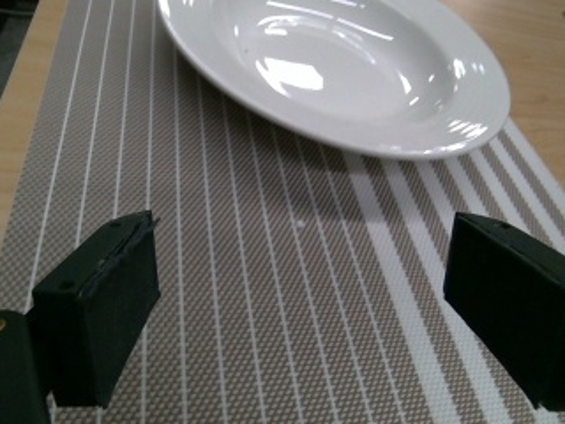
Camera-to-placemat @ (265, 292) range, in centimetres? -> Approx. 15.2 cm.
How far are the placemat @ (265, 292) and pixel (470, 166) from each other, in centimetres? -> Approx. 15.9 cm.
Please tell me whether pixel (32, 108) or pixel (316, 22) is farther from the camera. -> Pixel (316, 22).
depth check: pixel (186, 239) beyond pixel (470, 166)? Write 1 for yes and 0 for no. -> 0
From where this photo was taken, how far away is pixel (456, 99), in centimetres? -> Approx. 22.0 cm.
How far is pixel (362, 294) from pixel (316, 22), in centimetres? -> Approx. 20.5 cm.
